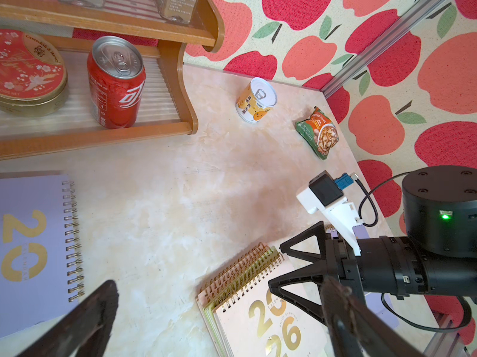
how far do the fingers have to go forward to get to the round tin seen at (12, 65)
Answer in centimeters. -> about 21 cm
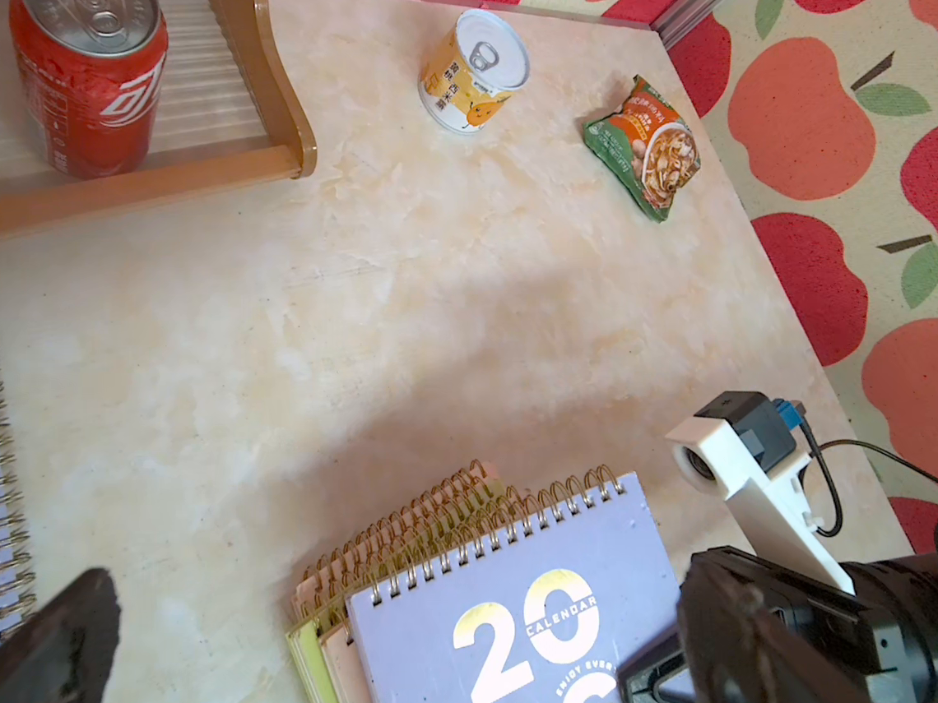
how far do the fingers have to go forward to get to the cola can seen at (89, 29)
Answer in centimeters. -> about 19 cm
